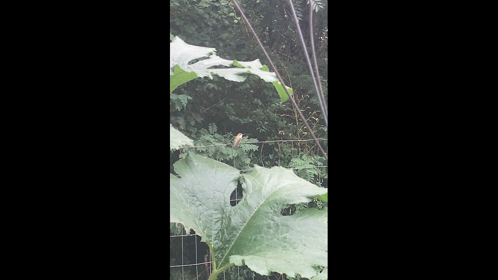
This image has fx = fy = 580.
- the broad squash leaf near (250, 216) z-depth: 1200 mm
